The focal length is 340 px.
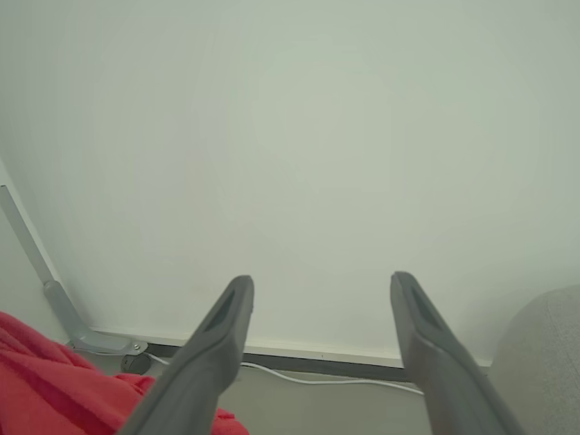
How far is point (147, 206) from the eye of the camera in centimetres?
67.5

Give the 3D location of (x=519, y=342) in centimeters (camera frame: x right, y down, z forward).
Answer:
(26.7, 14.7, 37.4)

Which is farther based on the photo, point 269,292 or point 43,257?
point 43,257

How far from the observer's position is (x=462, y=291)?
1.832ft

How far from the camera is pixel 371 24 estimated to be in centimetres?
43.4

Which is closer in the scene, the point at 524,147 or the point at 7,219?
the point at 524,147

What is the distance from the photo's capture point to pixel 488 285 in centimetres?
53.9

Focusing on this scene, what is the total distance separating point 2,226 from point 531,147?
3.159 ft

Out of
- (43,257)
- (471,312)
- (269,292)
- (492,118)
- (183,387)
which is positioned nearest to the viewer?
(183,387)

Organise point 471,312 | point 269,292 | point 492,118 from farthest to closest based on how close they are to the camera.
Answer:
point 269,292
point 471,312
point 492,118

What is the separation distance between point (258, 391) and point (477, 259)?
1.669 feet

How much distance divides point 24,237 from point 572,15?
1021mm

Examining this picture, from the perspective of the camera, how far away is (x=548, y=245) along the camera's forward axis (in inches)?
18.98

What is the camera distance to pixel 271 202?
59.2cm

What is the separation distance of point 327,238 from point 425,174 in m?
0.195

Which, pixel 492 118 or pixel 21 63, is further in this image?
pixel 21 63

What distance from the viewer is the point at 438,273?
0.557 metres

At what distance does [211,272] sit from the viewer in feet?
2.307

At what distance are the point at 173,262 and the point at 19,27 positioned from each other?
0.482 metres

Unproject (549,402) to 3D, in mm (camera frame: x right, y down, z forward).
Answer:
(235, 168, 284)

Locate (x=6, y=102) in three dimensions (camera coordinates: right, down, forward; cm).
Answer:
(-53.0, -21.6, 66.0)

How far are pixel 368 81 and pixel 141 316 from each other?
725 millimetres

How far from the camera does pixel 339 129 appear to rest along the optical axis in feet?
1.655
